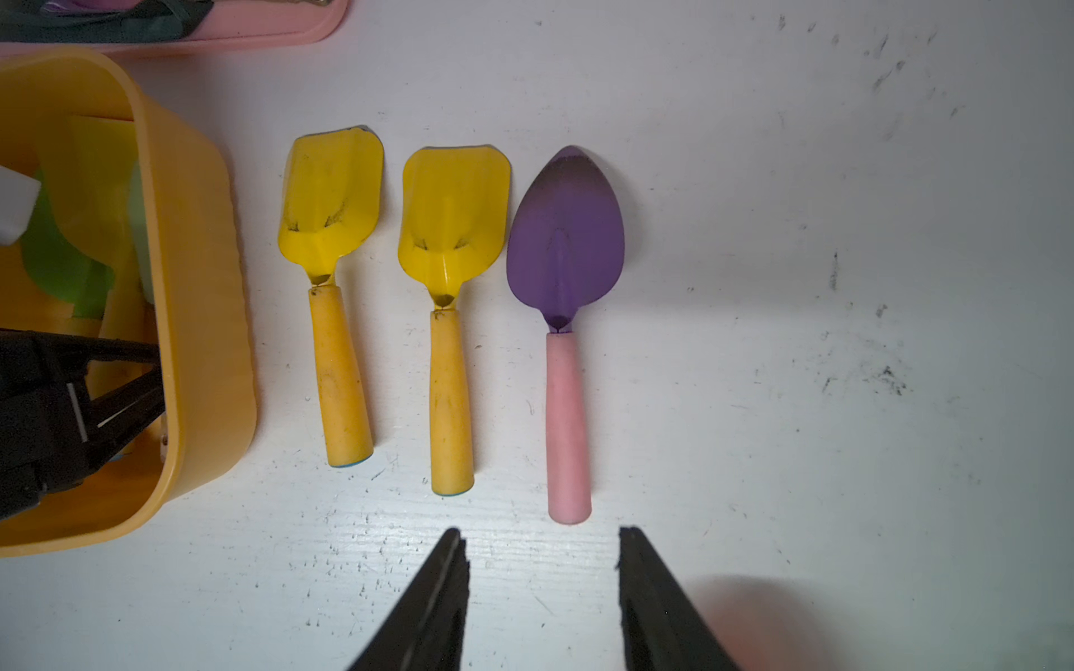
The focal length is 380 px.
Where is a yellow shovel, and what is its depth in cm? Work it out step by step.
Location: (456, 183)
Opposite edges: (437, 493), (458, 148)
Span in pixels = sqrt((458 - 437)^2 + (493 - 148)^2) = 346 px
Actual span: about 19.9 cm
Distance from the camera = focal length * actual span / span in pixels = 380 * 19.9 / 346 = 21.9 cm
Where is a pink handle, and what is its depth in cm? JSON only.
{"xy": [564, 413], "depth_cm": 21.3}
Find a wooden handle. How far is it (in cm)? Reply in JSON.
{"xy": [344, 417], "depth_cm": 22.2}
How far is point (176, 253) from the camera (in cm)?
20.0
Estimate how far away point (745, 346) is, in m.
0.23
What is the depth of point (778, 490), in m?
0.23
